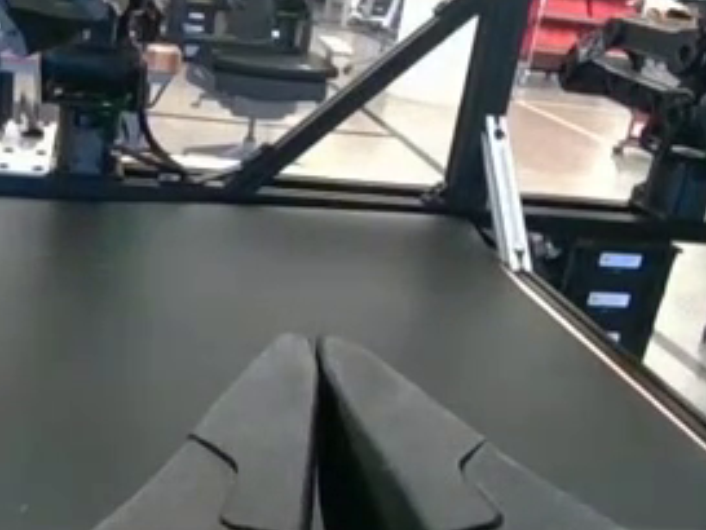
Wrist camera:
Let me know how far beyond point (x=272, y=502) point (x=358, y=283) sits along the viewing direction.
~577 mm
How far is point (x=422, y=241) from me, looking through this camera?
~747 mm
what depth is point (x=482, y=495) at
~68 mm
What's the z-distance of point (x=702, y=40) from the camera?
~872 mm
